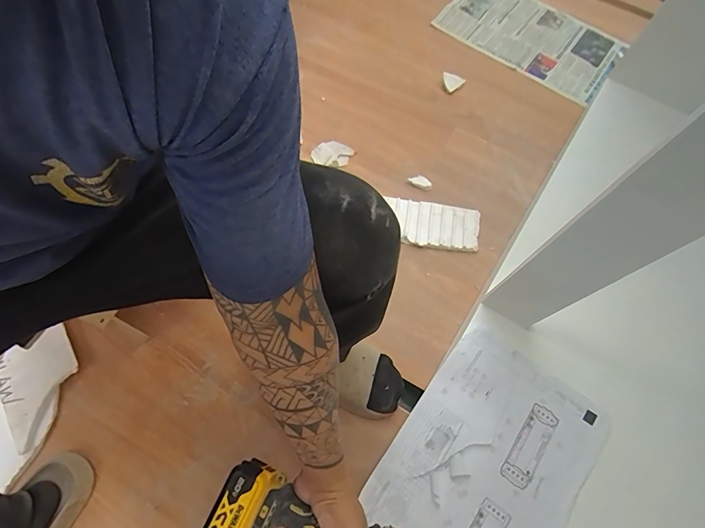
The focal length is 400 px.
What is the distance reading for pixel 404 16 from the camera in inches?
47.20

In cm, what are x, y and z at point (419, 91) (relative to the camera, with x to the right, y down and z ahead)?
(18.7, -47.9, 112.1)

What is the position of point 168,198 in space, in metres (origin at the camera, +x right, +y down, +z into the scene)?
(-0.172, -0.062, 0.379)

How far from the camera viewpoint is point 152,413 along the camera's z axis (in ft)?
2.481

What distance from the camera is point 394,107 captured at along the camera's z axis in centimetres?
108.7

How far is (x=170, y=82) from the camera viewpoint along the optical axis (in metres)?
0.187

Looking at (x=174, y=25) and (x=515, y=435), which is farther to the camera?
(x=515, y=435)

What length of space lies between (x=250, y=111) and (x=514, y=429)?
707mm

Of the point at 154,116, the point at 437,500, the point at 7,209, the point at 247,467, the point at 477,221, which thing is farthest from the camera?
the point at 477,221

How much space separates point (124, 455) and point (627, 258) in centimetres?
87.2

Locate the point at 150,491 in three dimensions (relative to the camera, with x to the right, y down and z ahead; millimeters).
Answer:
(-354, 399, 707)

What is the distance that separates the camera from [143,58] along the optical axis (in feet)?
0.584

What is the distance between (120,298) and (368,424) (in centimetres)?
52.5

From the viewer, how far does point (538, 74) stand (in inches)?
42.75

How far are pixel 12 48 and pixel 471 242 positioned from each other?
33.12 inches

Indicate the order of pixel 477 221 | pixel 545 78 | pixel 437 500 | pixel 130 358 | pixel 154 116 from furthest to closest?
pixel 545 78 → pixel 477 221 → pixel 130 358 → pixel 437 500 → pixel 154 116

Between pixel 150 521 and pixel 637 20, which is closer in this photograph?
pixel 150 521

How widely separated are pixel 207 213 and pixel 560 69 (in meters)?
1.227

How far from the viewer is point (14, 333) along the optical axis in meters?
0.384

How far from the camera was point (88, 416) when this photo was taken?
74.5cm

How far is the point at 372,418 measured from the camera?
762mm

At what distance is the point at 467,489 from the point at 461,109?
0.893 m

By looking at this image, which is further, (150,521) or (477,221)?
(477,221)
